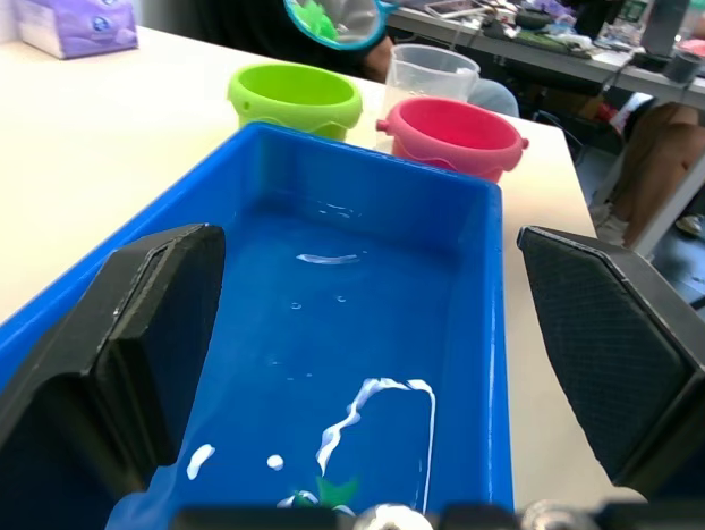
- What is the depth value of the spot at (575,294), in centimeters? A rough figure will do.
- ~8 centimeters
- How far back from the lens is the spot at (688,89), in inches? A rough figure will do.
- ~40 inches
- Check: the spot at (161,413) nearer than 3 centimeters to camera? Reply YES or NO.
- NO
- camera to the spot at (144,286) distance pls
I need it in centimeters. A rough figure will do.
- ~6 centimeters
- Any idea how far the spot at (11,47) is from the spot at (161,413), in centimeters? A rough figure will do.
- ~79 centimeters
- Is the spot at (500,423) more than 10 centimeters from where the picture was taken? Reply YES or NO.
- YES
